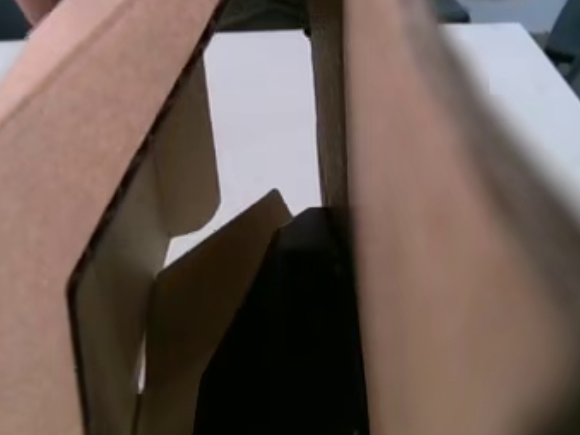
Q1. What is the depth value of point x=443, y=194, in centimeters?
A1. About 7.0cm

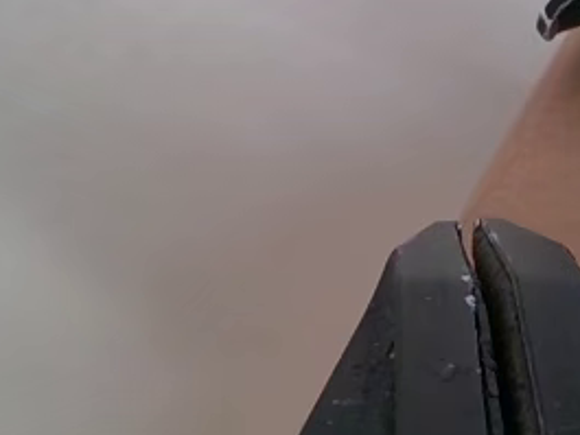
Q2. What is the depth value of point x=550, y=296, in centimeters?
A2. About 7.3cm

